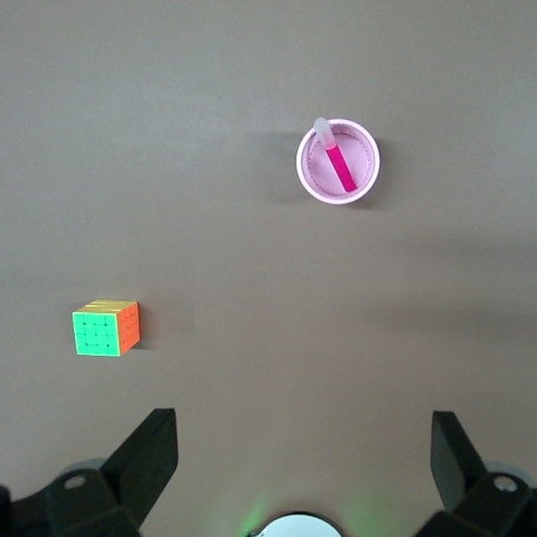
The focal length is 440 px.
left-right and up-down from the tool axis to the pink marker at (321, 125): right by 0.0 centimetres / up by 18.8 centimetres
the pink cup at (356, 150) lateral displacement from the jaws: right by 4.1 centimetres
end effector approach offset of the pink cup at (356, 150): 39.8 centimetres
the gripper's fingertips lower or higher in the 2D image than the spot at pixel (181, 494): higher
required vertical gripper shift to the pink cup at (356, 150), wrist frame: up by 18.2 centimetres
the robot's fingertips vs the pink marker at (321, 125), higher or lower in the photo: lower
